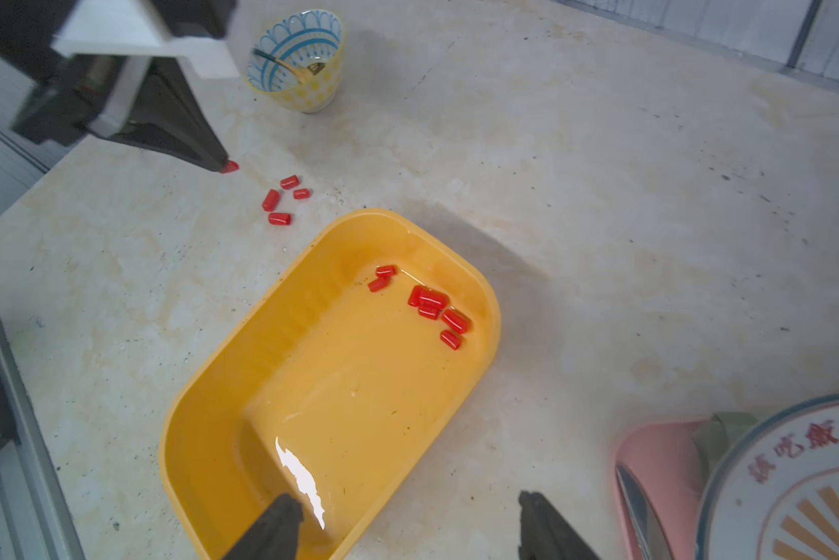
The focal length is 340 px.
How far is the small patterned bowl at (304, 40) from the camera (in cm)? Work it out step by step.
Actual size ~ 12.1 cm
Edges: (279, 103), (323, 10)
Size in the image = sqrt((323 - 279)**2 + (103 - 10)**2) = 103 px
Distance = focal length * actual size / size in the image = 340 * 12.1 / 103 = 39.9 cm
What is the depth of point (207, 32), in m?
0.17
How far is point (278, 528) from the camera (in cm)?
7.8
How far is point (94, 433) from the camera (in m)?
0.34
